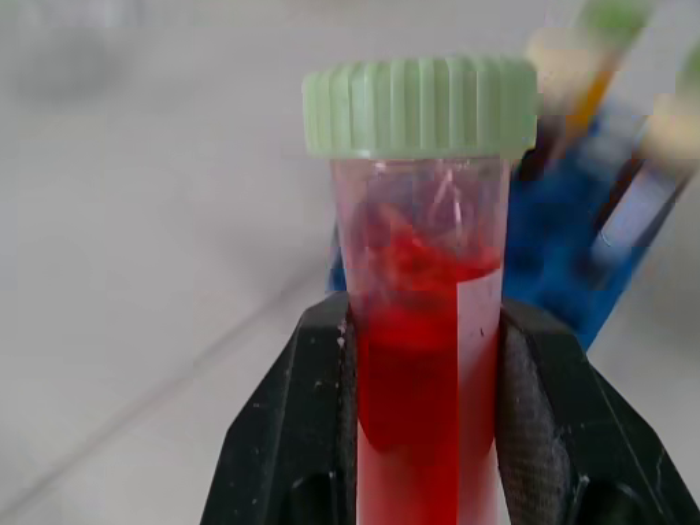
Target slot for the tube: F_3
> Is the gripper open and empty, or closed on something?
The gripper is closed on a tube.
> Pixel 226,361 is further than the red tube seen at 417,366 by how much?
~20 centimeters.
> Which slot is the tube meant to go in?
The tube is meant to go in slot F_3.
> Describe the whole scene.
A black gripper holds a clear tube of red liquid with a ridged light green cap. Behind it, a blue rack holding more tubes sits on a pale grey surface. The background is blurry.
> Say how far pixel 362,443 is from the red tube seen at 417,366.
~2 centimeters.
> closer to camera: pixel 377,78 or pixel 40,502?
Pixel 377,78.
> What distance separates pixel 362,443 from the camera?
~9 centimeters.
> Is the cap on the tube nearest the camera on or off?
The cap is on the tube.
